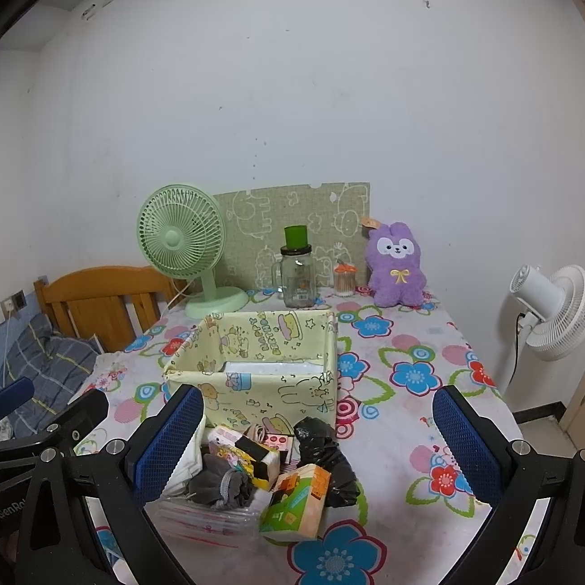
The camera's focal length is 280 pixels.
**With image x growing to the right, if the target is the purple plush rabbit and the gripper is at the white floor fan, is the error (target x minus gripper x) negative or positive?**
negative

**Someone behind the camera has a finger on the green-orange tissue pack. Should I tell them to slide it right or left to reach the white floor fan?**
right

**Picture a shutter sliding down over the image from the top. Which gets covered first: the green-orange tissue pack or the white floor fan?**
the white floor fan

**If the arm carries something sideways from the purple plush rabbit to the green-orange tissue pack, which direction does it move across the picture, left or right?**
left

